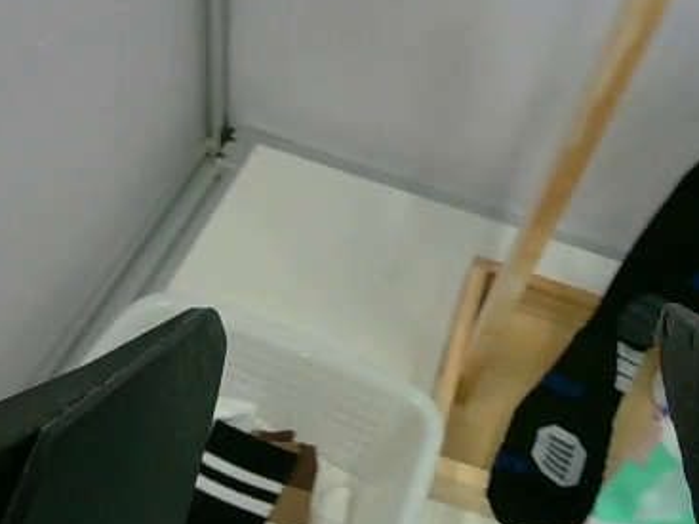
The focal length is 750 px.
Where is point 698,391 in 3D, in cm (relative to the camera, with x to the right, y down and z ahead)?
(5.9, 2.2, 12.2)

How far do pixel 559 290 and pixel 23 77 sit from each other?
506mm

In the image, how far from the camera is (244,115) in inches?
35.21

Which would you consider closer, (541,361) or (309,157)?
(541,361)

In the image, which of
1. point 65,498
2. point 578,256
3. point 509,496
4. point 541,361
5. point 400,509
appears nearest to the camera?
point 65,498

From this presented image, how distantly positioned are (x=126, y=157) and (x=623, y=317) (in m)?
0.483

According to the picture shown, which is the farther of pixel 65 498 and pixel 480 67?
pixel 480 67

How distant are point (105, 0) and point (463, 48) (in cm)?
33.4

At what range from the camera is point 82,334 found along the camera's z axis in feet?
2.447

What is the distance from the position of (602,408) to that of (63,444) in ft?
1.856

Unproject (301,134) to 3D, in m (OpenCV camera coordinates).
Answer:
(-0.055, -0.152, 0.888)

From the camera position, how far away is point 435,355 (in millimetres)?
728

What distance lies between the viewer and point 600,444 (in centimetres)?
60.1

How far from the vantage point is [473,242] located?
2.714 feet

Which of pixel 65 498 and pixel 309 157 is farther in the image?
pixel 309 157

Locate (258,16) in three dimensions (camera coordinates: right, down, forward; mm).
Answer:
(-95, -259, 787)

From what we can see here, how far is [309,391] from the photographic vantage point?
61.2 cm

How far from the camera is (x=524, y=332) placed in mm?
752

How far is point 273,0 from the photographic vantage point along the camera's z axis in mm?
767

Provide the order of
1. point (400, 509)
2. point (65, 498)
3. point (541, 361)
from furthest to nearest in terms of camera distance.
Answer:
point (541, 361) → point (400, 509) → point (65, 498)

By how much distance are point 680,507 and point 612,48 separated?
0.977ft

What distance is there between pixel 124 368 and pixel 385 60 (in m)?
0.703

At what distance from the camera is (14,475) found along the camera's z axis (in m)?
0.084
